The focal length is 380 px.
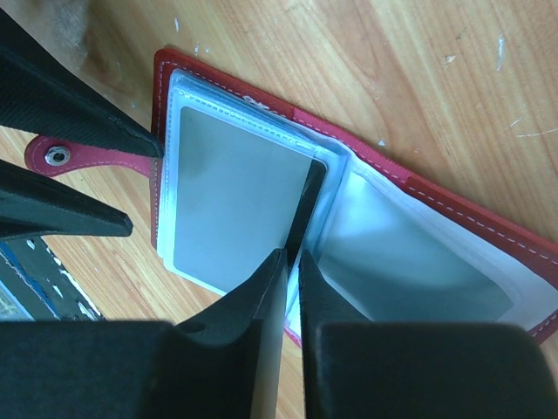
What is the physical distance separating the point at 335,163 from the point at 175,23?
0.076 metres

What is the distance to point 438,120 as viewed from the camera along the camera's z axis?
0.340ft

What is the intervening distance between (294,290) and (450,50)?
0.343 feet

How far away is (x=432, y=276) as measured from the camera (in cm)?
11.9

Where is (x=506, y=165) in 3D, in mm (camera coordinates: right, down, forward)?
(64, -12, 100)

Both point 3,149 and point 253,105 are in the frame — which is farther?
point 3,149

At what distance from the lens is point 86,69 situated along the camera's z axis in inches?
6.59

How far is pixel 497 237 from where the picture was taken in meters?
0.106

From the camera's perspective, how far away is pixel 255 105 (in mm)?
128

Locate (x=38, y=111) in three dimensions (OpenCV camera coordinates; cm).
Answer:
(-8.4, -3.4, 13.6)

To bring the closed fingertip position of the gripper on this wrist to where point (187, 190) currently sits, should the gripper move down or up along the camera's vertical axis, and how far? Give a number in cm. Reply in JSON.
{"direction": "up", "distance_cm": 2.6}

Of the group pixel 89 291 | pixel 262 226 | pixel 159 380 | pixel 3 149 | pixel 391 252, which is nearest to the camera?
pixel 159 380

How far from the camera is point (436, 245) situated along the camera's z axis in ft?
0.374

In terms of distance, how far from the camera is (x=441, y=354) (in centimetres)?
3.1

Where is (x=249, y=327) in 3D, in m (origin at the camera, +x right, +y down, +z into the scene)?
(-0.006, 0.023, 0.074)

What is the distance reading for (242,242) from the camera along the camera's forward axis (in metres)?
0.155

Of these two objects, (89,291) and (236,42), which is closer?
(236,42)

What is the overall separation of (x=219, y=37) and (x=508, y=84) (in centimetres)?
9.0

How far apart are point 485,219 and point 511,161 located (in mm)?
18

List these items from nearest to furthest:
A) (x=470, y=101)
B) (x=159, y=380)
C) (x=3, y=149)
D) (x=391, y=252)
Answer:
1. (x=159, y=380)
2. (x=470, y=101)
3. (x=391, y=252)
4. (x=3, y=149)

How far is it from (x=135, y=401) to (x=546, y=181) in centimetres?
10.9

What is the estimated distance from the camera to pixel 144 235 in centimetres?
20.9

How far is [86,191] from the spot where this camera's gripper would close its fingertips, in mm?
134

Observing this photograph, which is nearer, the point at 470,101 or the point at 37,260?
the point at 470,101

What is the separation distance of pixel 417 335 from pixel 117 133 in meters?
0.133

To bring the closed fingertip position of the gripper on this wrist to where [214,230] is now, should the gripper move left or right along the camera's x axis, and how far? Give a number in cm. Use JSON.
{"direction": "left", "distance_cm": 3.2}

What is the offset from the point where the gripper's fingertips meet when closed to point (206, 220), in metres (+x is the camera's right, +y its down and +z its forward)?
(-0.035, -0.014, 0.007)
